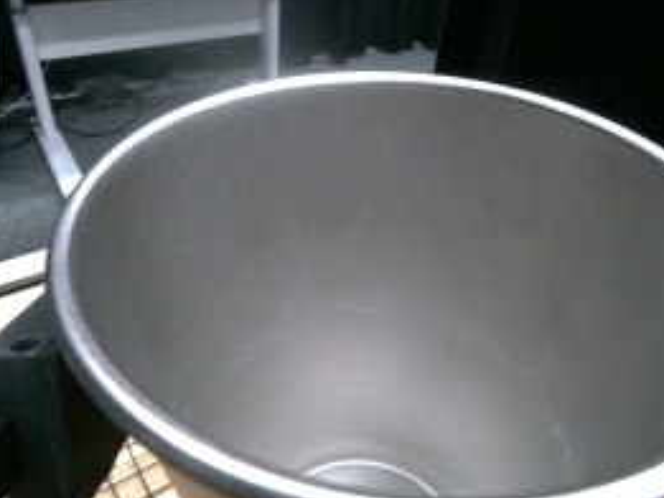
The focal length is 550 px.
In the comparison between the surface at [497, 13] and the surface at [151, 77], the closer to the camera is the surface at [497, 13].
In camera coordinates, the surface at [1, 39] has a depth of 5 ft.
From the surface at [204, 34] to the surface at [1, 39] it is 2 ft.
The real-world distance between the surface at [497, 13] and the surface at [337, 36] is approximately 3 ft.
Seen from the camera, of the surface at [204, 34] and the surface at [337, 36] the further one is the surface at [337, 36].
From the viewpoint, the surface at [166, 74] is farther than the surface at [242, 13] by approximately 1 ft.
